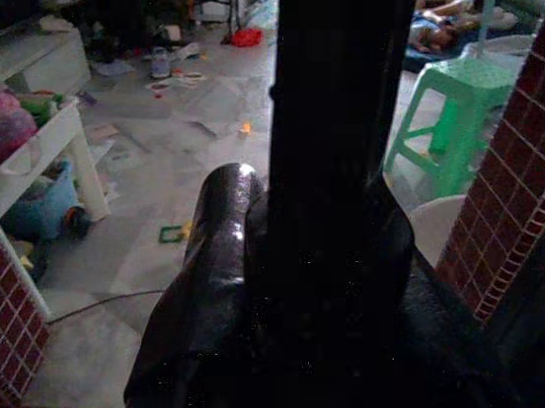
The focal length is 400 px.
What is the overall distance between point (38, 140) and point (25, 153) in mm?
58

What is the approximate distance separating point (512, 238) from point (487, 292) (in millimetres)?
108

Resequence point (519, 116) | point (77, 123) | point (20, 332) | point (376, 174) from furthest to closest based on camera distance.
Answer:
1. point (77, 123)
2. point (20, 332)
3. point (519, 116)
4. point (376, 174)

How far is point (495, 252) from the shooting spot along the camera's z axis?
1.986 ft

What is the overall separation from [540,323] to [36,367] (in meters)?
0.988

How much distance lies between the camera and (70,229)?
1.228 meters

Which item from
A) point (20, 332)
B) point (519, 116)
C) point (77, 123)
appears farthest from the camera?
point (77, 123)

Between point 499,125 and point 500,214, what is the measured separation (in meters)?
0.135

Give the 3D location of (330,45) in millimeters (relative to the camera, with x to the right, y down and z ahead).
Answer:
(8, -22, 57)

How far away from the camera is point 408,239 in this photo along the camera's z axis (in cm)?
6.6

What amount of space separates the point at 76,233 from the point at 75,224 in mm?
36

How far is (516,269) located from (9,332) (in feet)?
3.008

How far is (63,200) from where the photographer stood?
47.61 inches

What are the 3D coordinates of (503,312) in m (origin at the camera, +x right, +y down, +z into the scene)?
(0.360, 0.170, 0.630)

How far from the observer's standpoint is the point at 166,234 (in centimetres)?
124.8

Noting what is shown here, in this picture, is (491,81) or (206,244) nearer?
(206,244)

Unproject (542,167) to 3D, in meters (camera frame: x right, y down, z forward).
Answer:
(0.340, -0.047, 0.507)

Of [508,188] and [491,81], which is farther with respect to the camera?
[491,81]

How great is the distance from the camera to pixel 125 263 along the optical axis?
1.148 metres

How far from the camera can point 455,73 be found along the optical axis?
49.50 inches

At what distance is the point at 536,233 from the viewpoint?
533 millimetres

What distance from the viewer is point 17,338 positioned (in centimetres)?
82.2

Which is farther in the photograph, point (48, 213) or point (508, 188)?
point (48, 213)
